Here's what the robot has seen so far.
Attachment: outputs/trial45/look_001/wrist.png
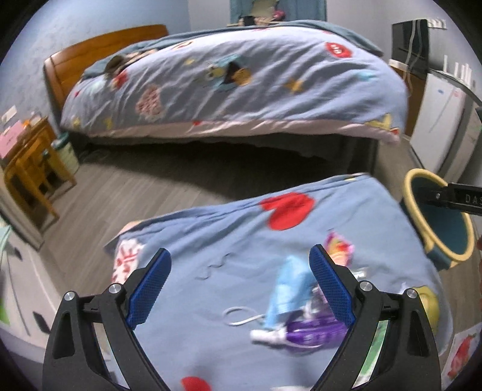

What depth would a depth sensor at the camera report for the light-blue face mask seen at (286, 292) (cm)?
17.7 cm
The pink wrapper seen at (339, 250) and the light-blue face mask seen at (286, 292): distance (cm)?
9.7 cm
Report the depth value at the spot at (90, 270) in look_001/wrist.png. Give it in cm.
46.3 cm
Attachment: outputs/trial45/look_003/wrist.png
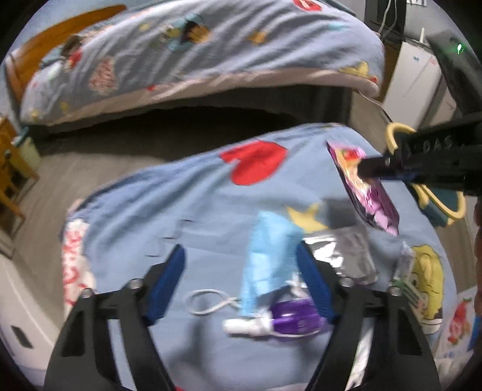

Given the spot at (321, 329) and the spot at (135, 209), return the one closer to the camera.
the spot at (321, 329)
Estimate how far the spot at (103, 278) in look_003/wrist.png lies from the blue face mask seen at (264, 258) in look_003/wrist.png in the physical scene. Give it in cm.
17.3 cm
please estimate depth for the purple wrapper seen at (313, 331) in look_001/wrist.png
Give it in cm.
15.2 cm
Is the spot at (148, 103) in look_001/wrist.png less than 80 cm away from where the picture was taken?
yep
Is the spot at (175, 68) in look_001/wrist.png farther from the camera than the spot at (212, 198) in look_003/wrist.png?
yep
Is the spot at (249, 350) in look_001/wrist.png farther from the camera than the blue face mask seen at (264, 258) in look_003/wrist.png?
yep
